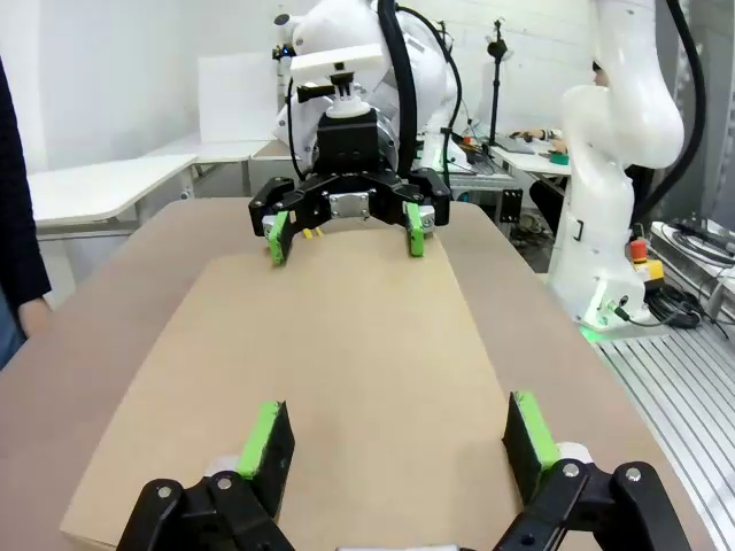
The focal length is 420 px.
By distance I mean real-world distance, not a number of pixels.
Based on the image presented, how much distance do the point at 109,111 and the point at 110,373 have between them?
2104mm

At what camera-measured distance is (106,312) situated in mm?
390

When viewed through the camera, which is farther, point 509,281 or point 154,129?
point 154,129

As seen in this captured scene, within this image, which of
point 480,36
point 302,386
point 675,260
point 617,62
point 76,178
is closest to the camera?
point 302,386

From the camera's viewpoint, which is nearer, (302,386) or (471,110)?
(302,386)

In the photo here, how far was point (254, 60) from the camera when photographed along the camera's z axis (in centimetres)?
169.9

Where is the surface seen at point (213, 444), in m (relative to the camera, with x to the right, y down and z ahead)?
(-0.063, 0.066, 0.152)

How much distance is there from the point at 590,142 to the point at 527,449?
60.1 cm

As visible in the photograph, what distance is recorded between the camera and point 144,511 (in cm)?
8.0

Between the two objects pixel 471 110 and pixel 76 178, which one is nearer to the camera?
pixel 76 178

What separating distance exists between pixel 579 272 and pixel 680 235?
0.438 meters

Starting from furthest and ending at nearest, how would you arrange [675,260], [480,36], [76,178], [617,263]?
1. [480,36]
2. [76,178]
3. [675,260]
4. [617,263]

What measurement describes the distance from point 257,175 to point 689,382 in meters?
2.810

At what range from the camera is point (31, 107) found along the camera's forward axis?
45.30 inches

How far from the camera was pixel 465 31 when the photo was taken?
2.661 metres

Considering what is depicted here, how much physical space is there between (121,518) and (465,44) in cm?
329.4

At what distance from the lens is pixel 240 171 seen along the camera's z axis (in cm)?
282.2

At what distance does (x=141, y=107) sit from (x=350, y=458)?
261.3 cm

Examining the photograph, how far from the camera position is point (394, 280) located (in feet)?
0.818

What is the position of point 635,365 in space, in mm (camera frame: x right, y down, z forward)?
(417, 131, 549)

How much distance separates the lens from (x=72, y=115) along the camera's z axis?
1462 mm

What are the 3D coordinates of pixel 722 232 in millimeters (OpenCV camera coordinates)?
(892, -124, 768)

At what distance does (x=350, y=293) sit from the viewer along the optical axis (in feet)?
0.796
